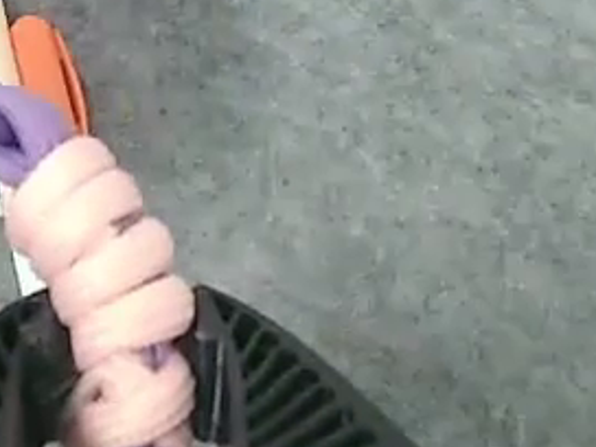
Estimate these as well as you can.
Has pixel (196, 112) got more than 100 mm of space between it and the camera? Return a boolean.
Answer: True
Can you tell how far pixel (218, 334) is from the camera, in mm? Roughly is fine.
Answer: 118
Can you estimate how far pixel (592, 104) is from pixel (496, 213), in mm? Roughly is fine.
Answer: 55
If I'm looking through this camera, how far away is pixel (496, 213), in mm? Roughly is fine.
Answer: 304
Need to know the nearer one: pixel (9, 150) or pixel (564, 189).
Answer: pixel (9, 150)
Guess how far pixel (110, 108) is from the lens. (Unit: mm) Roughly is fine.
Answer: 279
